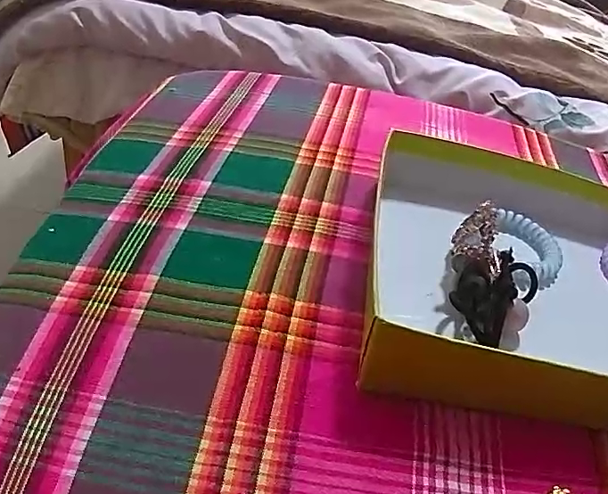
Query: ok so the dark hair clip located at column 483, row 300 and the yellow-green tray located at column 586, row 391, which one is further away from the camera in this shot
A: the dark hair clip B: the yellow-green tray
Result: A
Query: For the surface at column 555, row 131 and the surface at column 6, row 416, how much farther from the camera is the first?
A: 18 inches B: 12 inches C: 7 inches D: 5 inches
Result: A
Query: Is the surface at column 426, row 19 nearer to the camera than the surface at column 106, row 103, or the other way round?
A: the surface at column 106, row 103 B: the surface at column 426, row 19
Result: A
